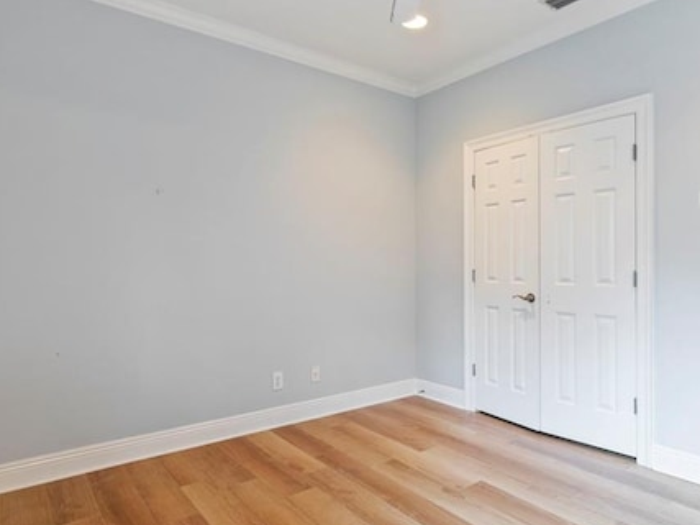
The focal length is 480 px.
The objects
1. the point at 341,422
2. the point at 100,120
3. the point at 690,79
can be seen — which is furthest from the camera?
the point at 341,422

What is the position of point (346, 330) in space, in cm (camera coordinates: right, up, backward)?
(-1, -56, -388)

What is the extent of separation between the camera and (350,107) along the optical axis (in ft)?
12.9

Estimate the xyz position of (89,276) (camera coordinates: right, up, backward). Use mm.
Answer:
(-1485, -83, -2871)

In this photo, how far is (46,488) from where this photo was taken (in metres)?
2.67

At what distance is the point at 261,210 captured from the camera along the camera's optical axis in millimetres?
3475

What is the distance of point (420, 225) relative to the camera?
428 cm

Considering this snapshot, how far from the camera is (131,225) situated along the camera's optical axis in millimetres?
2996

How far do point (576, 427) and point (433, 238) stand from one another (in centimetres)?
188

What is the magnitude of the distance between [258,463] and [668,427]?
2.38 metres

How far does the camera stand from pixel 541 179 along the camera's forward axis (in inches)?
127

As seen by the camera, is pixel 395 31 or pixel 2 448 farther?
pixel 395 31

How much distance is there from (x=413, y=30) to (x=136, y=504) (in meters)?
3.27

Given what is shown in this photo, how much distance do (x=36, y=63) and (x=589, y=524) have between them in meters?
3.65

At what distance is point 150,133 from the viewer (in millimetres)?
3050

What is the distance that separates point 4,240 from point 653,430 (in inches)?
146

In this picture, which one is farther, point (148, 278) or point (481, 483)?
point (148, 278)

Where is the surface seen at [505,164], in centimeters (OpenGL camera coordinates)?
(118, 73, -350)

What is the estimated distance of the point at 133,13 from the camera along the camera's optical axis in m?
3.02

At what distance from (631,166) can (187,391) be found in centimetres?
309

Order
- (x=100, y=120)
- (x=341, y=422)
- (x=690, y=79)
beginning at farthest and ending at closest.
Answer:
(x=341, y=422) → (x=100, y=120) → (x=690, y=79)

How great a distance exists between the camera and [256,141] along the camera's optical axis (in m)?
3.46
